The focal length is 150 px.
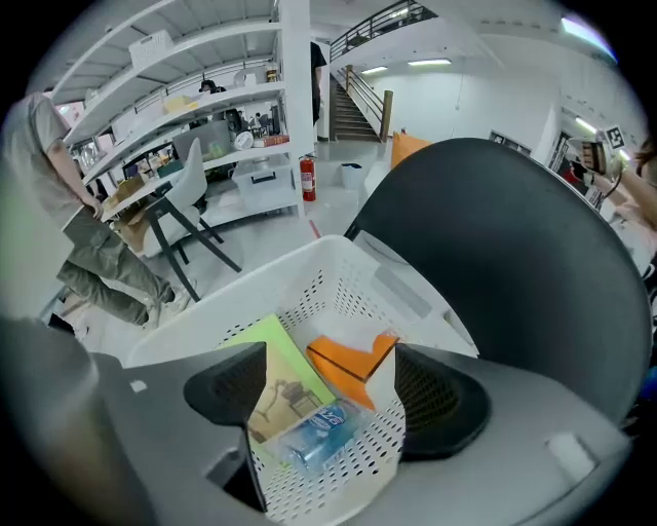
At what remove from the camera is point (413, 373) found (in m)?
0.06

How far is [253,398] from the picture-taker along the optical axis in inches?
2.64

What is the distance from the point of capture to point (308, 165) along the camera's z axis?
1.26 m

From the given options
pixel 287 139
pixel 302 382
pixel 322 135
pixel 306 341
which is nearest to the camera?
pixel 302 382

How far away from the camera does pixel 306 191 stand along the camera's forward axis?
1441 millimetres

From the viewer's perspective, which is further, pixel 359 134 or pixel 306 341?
pixel 359 134

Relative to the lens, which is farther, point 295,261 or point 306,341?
point 306,341

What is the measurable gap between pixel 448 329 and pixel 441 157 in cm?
19.4

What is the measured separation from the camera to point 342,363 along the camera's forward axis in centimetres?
18.8

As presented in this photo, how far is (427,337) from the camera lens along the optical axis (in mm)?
157

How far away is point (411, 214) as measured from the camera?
17.8cm

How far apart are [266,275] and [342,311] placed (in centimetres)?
19.5

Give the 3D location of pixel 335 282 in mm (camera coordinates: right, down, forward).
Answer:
(12, 26, 285)

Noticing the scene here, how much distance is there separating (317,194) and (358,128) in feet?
9.43

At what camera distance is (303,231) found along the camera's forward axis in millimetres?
1217

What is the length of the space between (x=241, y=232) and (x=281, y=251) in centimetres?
47.3

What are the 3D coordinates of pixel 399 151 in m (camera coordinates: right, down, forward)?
(0.461, -0.751, 0.812)

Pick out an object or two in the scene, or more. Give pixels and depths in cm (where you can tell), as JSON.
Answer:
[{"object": "orange box", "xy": [349, 363], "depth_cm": 18.3}, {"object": "white basket", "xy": [359, 284], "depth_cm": 22.8}, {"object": "black chair", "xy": [513, 257]}, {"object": "green booklet", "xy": [274, 349], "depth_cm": 20.8}]
